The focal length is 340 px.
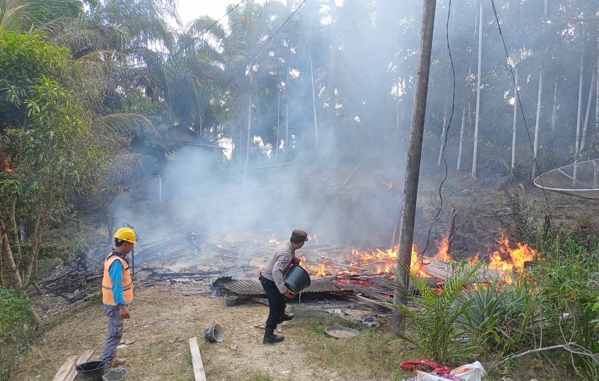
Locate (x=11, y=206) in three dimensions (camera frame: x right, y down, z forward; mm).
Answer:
(-4823, 264, 5641)

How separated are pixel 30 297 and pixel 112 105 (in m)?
9.00

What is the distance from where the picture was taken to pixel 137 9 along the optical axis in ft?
51.8

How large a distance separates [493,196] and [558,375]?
561 inches

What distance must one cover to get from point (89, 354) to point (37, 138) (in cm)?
337

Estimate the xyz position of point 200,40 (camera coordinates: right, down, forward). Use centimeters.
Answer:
(-617, -932, 2091)

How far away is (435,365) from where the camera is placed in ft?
12.6

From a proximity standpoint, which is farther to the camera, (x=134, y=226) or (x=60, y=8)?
(x=134, y=226)

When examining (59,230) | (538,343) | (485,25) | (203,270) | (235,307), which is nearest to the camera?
(538,343)

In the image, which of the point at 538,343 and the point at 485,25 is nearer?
the point at 538,343

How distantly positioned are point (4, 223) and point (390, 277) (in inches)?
322

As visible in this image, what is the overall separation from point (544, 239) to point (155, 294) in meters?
10.9

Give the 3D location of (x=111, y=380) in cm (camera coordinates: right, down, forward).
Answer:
(-229, 231, 409)

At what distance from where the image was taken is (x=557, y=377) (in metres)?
3.90

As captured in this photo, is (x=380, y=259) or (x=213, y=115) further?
(x=213, y=115)

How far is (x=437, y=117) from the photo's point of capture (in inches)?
993

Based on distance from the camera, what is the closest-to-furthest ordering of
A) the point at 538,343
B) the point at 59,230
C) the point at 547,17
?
the point at 538,343, the point at 59,230, the point at 547,17

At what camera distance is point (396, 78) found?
25063 mm

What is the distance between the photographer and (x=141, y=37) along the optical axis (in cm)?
1577

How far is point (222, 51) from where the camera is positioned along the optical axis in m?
22.5

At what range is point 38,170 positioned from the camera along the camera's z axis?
543cm

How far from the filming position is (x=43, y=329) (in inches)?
248

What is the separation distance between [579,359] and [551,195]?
43.5 ft
